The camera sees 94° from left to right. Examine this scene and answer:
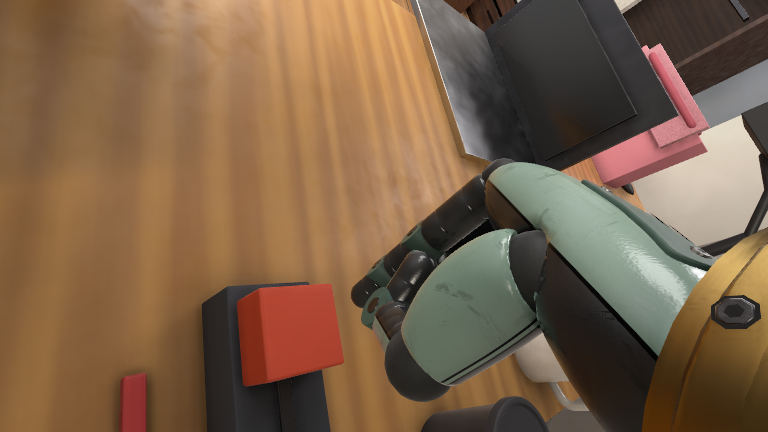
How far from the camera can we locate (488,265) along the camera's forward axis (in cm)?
7.6

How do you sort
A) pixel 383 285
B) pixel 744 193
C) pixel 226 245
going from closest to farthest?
1. pixel 383 285
2. pixel 226 245
3. pixel 744 193

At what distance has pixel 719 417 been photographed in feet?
0.115

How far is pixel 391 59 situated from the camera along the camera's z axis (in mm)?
578

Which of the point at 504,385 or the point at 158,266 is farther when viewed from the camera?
the point at 504,385

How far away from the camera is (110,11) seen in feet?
0.973

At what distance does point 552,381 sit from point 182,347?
44.4 centimetres

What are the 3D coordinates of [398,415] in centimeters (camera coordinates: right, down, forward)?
(1.3, 18.2, 33.1)

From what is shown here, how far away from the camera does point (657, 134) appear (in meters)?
1.090

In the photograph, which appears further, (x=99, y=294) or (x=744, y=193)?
(x=744, y=193)

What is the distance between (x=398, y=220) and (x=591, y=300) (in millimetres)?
379

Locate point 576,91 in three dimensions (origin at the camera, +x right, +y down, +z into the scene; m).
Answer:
(0.392, -0.254, 0.737)

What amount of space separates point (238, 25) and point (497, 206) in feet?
1.304

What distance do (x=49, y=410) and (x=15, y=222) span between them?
107mm

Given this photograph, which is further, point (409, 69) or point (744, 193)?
point (744, 193)

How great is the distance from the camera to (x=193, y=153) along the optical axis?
11.69 inches

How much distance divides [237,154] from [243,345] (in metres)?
0.179

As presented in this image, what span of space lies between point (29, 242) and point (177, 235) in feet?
0.254

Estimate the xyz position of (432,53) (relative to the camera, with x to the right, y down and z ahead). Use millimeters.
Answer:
(89, -298, 664)

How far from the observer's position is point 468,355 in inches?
3.11

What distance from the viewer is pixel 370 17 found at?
0.585 metres

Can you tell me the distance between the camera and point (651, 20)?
2870 mm

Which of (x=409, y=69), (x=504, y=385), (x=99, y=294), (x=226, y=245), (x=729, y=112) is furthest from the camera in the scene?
(x=729, y=112)
